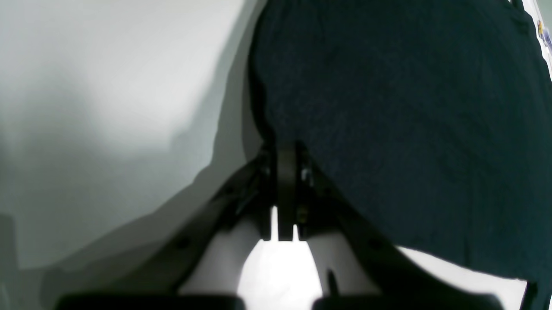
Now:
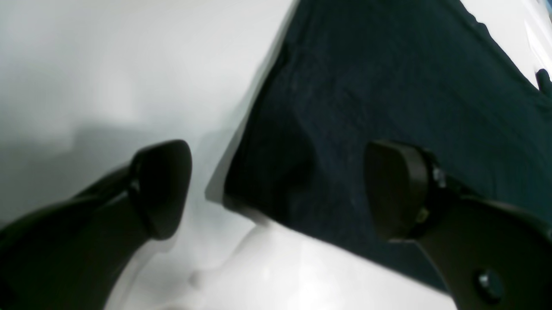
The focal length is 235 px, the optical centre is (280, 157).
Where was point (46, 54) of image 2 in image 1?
out of view
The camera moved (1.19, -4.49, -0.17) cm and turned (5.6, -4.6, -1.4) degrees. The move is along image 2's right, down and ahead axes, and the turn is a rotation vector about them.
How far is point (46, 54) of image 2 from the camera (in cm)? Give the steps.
In image 1: out of view, so can't triangulate
Depth ≈ 10.8 cm
